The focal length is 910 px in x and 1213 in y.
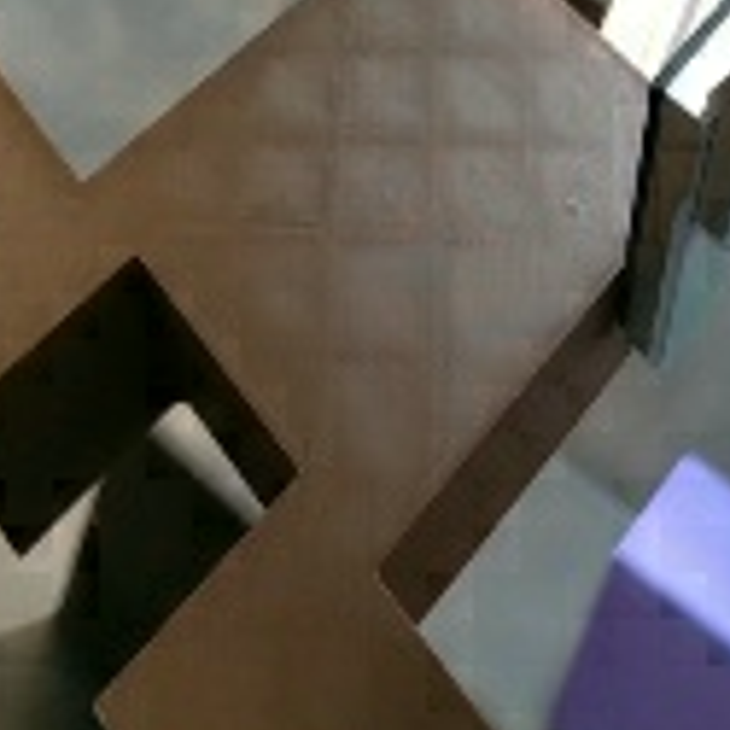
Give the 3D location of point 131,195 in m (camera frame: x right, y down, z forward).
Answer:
(-0.046, -0.025, 0.186)

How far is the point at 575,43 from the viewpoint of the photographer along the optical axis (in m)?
0.195

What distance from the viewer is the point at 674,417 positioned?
0.560 m

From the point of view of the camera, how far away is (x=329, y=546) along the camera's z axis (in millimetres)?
155

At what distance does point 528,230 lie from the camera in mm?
176

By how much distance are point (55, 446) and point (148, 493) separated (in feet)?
0.069

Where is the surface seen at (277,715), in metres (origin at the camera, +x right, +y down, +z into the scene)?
(-0.013, 0.041, 0.145)

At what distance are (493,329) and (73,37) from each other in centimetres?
32.6

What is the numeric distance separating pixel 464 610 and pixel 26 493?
190 mm

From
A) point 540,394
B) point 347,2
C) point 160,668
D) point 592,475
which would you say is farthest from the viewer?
point 592,475

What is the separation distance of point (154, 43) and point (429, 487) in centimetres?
38.1

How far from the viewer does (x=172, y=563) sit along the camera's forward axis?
20.0cm

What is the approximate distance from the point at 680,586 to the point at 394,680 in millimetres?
162

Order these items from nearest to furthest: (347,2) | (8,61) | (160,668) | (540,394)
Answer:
(160,668) → (540,394) → (347,2) → (8,61)

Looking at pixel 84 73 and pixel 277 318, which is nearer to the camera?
pixel 277 318

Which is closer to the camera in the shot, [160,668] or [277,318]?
[160,668]

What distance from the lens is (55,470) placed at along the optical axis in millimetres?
196

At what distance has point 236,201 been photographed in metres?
0.183

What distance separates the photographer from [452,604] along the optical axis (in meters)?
0.343

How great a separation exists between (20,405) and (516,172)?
102mm

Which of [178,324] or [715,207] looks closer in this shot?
[715,207]

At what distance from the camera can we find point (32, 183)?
18.8 cm

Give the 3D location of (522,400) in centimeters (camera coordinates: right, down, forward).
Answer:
(2.9, 0.5, 16.6)
